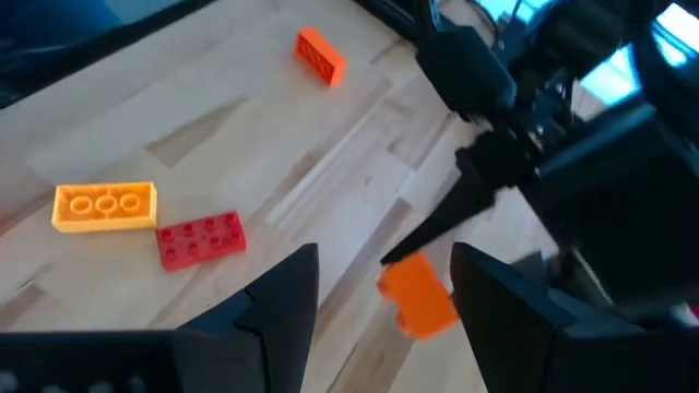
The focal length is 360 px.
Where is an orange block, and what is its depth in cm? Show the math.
Pixel: (319, 55)
Opposite edges: (298, 35), (342, 78)
Size in pixels = √((342 − 298)² + (78 − 35)²) = 62 px
True size ≈ 7.0 cm
Distance = focal length × true size ÷ size in pixels = 360 × 7.0 ÷ 62 = 40.6 cm
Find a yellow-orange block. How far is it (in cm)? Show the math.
Pixel: (110, 206)
Opposite edges: (103, 183), (104, 229)
Size in pixels = √((104 − 103)² + (229 − 183)²) = 46 px
True size ≈ 3.6 cm
Distance = focal length × true size ÷ size in pixels = 360 × 3.6 ÷ 46 = 28.2 cm
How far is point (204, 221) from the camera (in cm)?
28.8
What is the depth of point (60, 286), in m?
0.255
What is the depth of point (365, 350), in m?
0.299
